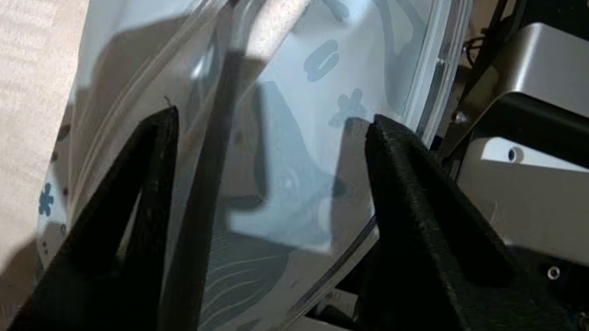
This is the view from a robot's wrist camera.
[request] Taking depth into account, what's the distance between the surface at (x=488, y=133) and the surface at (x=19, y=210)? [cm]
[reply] It comes to 31.5 cm.
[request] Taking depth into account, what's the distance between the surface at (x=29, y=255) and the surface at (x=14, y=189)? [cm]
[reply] It comes to 2.8 cm.
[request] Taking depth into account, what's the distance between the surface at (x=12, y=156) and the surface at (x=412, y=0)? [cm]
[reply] It comes to 16.6 cm.
